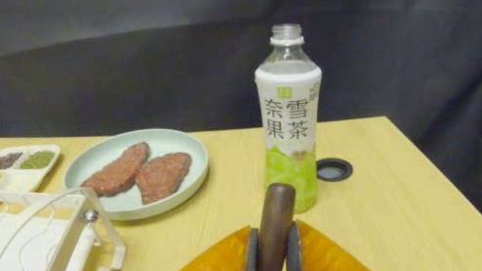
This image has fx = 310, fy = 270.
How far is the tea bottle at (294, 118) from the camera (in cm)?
27.1
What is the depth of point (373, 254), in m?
0.251
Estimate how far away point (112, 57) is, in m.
0.561
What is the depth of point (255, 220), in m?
0.313
